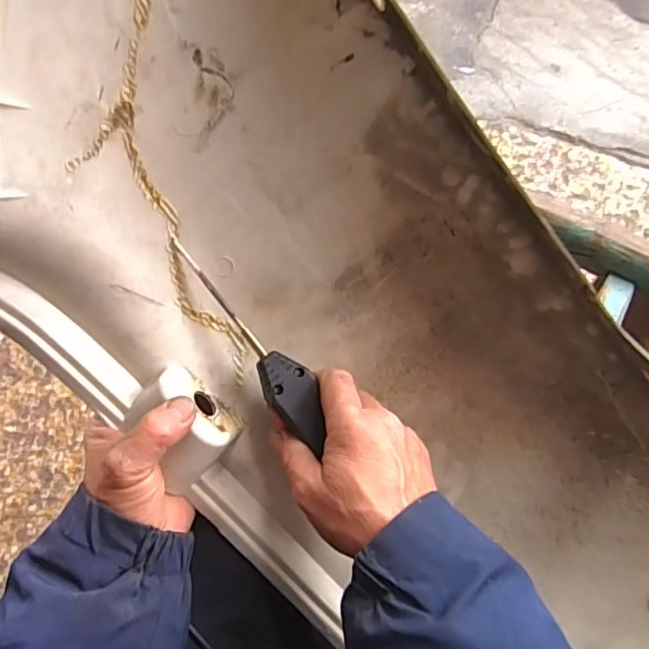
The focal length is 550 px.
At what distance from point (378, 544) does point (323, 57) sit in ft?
0.920

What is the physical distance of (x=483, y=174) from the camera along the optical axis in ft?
1.151

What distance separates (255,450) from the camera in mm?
391

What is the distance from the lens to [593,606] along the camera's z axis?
0.411 meters

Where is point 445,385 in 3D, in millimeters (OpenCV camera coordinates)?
(89, 46, 407)

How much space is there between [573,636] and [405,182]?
1.192ft

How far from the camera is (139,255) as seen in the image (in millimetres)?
348

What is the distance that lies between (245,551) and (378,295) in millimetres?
204

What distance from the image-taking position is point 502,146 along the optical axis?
3.781 feet

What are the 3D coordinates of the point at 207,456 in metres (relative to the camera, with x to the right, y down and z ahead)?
(-0.078, 0.089, 0.358)

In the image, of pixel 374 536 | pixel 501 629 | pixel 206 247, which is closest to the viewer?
pixel 501 629

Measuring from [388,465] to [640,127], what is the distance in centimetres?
118.4

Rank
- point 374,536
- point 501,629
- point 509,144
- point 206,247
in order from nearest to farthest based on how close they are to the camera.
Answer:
point 501,629 → point 374,536 → point 206,247 → point 509,144

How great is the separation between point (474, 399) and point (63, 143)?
12.41 inches

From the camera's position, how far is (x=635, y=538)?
1.322ft

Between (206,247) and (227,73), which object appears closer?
(227,73)

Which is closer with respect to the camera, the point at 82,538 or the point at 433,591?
the point at 433,591

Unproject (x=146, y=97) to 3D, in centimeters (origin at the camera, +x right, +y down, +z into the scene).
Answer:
(-10.3, -13.1, 31.9)

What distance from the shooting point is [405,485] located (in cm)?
32.1

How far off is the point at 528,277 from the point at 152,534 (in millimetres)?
292

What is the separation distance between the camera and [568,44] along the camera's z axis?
136.6cm

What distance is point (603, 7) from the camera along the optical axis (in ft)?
4.887

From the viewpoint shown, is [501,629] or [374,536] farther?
[374,536]
